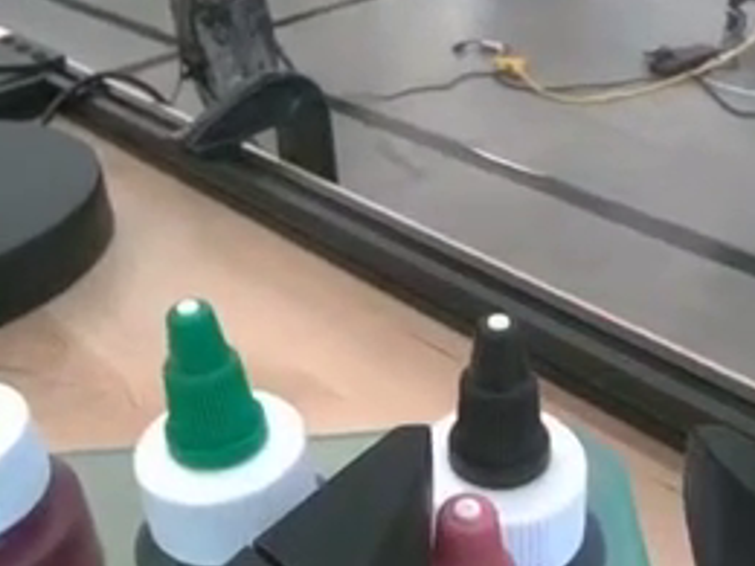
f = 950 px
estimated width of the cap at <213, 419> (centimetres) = 1.2
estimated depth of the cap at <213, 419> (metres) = 0.141
